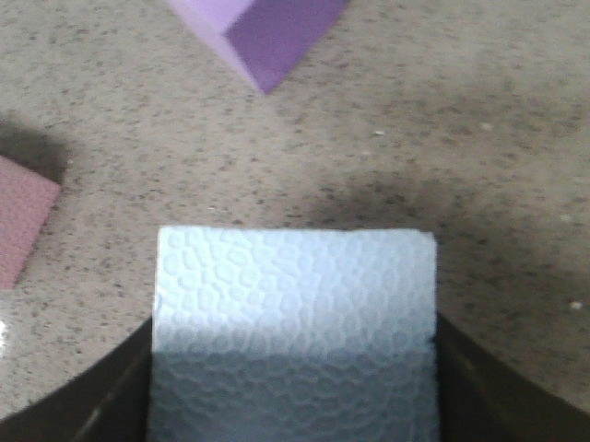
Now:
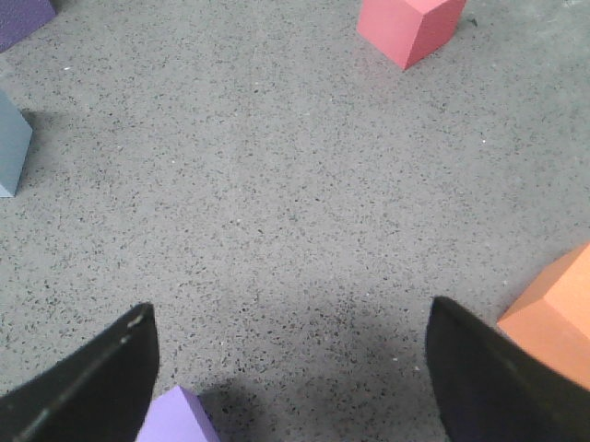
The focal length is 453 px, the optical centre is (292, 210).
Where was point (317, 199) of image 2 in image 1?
out of view
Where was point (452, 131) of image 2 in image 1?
out of view
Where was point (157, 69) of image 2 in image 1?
[564, 135]
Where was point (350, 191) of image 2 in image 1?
out of view
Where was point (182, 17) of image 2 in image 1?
out of view
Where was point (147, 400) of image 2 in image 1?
on the gripper
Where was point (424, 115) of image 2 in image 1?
out of view
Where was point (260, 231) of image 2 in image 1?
out of view
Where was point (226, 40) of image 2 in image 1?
out of view
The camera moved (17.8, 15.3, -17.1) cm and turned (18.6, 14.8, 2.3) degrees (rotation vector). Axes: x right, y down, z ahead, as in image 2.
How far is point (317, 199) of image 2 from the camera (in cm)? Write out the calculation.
In image 1: out of view, so can't triangulate
Estimated depth ≈ 34.0 cm
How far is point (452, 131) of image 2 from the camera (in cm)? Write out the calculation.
In image 1: out of view, so can't triangulate
Estimated depth ≈ 37.5 cm
